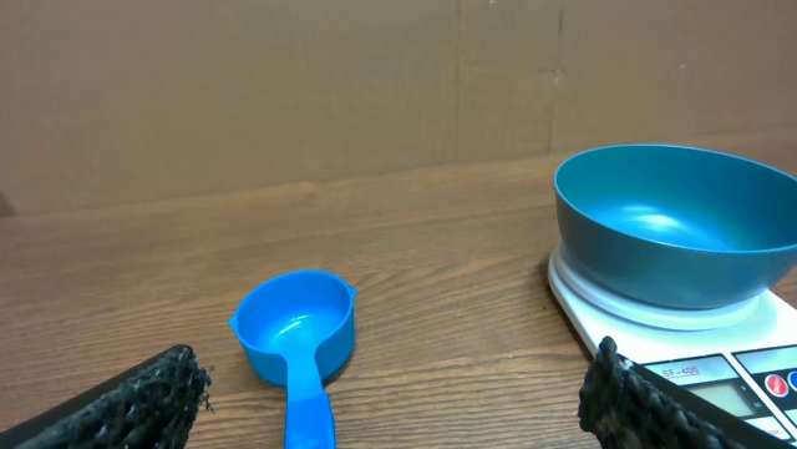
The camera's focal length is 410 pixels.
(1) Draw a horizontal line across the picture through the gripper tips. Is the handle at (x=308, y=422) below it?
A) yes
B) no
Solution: A) yes
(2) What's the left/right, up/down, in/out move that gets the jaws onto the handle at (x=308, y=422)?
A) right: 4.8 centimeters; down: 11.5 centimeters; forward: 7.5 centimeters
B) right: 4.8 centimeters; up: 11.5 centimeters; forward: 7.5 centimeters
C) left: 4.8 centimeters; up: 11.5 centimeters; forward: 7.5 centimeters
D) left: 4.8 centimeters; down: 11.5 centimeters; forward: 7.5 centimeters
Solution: D) left: 4.8 centimeters; down: 11.5 centimeters; forward: 7.5 centimeters
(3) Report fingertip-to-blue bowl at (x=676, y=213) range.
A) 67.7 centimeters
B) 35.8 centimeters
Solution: B) 35.8 centimeters
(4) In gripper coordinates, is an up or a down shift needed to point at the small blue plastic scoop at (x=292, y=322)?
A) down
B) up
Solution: A) down
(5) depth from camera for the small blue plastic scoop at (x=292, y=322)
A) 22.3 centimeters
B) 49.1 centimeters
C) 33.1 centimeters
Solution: C) 33.1 centimeters
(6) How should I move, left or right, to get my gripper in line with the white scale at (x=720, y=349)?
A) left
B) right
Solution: B) right
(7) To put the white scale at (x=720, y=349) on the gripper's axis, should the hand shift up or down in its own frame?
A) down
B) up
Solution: A) down
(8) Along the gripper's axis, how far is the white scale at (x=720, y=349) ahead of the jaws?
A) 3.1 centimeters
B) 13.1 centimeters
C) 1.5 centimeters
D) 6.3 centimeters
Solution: B) 13.1 centimeters
